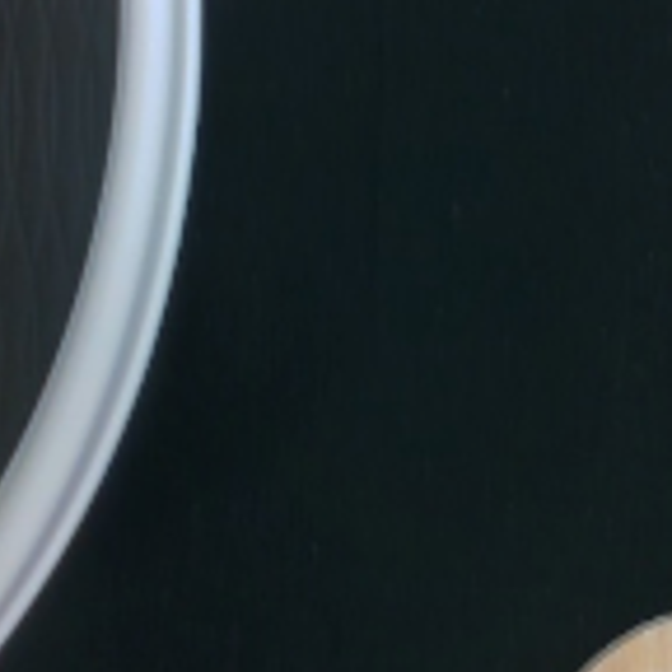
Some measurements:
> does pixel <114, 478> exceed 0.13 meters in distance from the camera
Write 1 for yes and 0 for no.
1
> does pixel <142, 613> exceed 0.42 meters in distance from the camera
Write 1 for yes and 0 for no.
0
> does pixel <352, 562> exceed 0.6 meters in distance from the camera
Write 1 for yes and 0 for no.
0
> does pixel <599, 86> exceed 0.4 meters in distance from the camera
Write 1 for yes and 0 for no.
0
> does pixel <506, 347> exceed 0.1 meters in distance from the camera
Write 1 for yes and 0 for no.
1
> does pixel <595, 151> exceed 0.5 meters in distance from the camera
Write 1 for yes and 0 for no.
0
